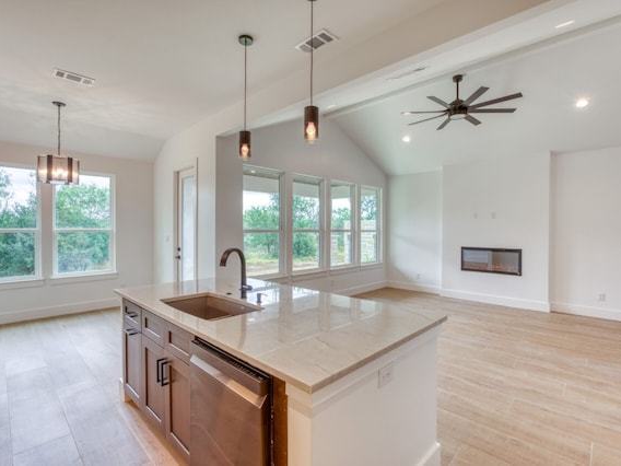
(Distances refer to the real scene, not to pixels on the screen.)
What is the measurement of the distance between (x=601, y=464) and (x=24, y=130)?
273 inches

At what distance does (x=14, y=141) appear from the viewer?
4.67 metres

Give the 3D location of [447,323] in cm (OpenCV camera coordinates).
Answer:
(203, 133, 475)

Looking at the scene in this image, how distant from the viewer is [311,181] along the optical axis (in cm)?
600

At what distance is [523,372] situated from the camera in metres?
3.18

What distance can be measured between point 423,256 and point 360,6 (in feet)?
18.5

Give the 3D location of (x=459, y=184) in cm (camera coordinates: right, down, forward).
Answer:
(296, -96, 639)

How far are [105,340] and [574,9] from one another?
530 cm

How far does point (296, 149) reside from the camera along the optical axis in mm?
5569

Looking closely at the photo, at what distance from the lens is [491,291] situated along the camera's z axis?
6.03 meters

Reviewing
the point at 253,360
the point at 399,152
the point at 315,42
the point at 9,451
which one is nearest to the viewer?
the point at 253,360

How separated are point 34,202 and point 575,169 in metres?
8.56

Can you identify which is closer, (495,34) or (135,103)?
(495,34)

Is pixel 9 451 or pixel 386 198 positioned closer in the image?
pixel 9 451

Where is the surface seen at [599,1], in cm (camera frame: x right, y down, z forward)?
(161, -129, 179)

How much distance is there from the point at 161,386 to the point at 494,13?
3156 mm

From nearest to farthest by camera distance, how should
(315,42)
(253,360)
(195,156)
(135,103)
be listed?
(253,360) → (315,42) → (135,103) → (195,156)

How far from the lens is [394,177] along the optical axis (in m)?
7.55

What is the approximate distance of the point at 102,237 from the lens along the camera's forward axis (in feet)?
18.2

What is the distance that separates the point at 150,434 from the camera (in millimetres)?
2262

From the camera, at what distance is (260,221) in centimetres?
519

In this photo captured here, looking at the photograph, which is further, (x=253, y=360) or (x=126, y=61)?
(x=126, y=61)

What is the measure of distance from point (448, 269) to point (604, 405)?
4.06 metres
